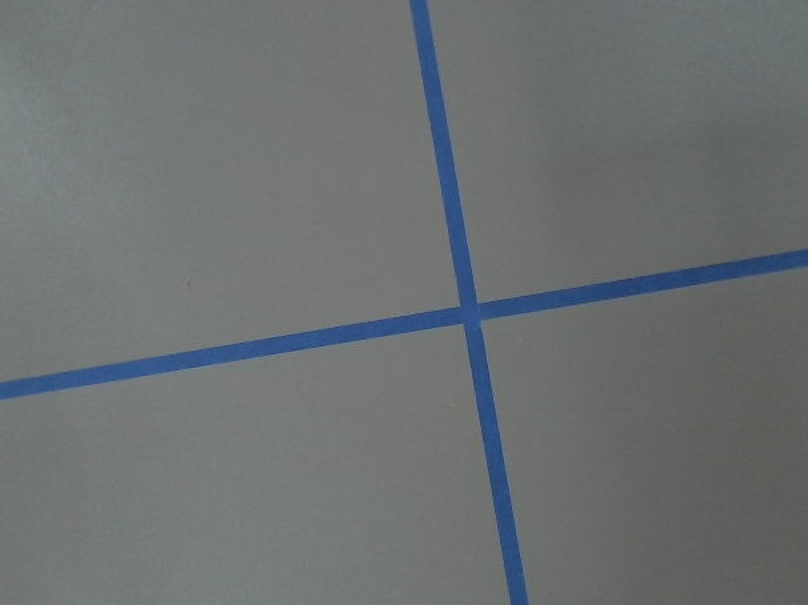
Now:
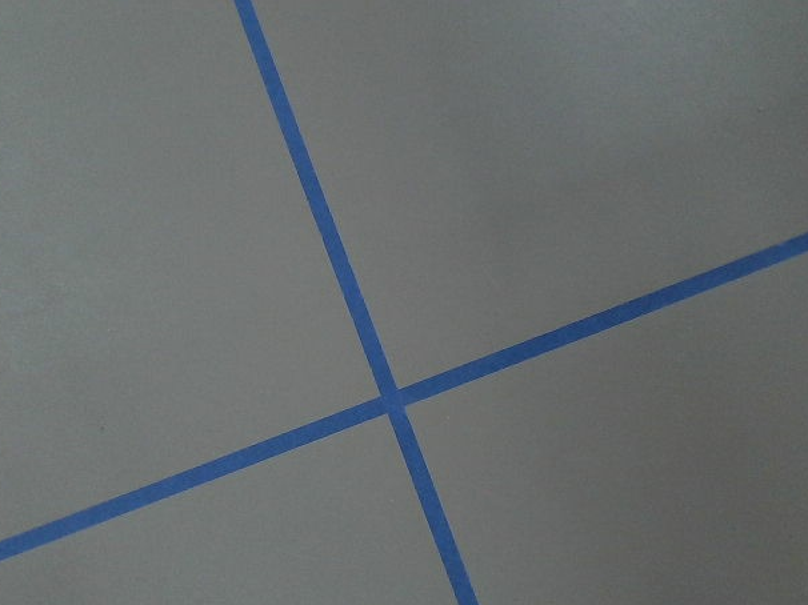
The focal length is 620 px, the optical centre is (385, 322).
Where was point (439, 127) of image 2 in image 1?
[571, 53]
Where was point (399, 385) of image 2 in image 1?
[479, 300]
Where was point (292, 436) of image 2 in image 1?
[369, 327]
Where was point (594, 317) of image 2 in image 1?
[680, 272]
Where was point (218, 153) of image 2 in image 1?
[346, 35]
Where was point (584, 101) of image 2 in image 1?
[721, 57]
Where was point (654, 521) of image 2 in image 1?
[690, 472]
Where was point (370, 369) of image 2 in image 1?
[455, 279]
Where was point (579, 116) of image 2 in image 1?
[712, 71]
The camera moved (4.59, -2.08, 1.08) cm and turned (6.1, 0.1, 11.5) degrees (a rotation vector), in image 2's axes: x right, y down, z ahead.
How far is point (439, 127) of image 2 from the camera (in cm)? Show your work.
Match in image 1: (571, 53)
Lens distortion: small
With the camera's turn undone = (571, 53) rotated by (-6.1, -0.1, -11.5) degrees = (514, 98)
Shift in x = 514 - 439 = 75 px
Pixels from centre = 514 - 385 = 129 px
Depth = (focal length · move right - pixels from centre · move ahead) / shift = (620 · 4.59 - 129 · 1.08) / 75 = (2845.8 - 139.32) / 75 = 2706.48 / 75 = 36.1 cm
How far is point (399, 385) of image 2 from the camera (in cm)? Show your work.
Match in image 1: (479, 300)
Lens distortion: small
With the camera's turn undone = (479, 300) rotated by (-6.1, -0.1, -11.5) degrees = (478, 347)
Shift in x = 478 - 399 = 79 px
Pixels from centre = 478 - 385 = 93 px
Depth = (focal length · move right - pixels from centre · move ahead) / shift = (620 · 4.59 - 93 · 1.08) / 79 = (2845.8 - 100.44) / 79 = 2745.36 / 79 = 34.8 cm
